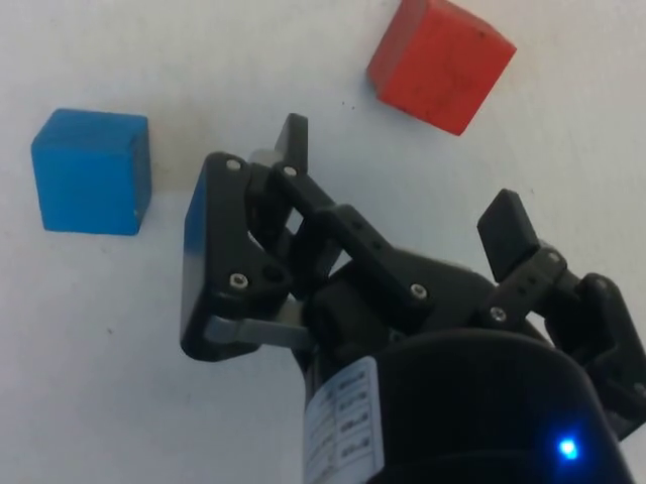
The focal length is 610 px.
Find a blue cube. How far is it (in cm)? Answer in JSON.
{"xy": [91, 156], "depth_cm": 30.7}
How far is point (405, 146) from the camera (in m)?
0.372
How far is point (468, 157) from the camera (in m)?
0.379
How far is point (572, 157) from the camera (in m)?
0.384
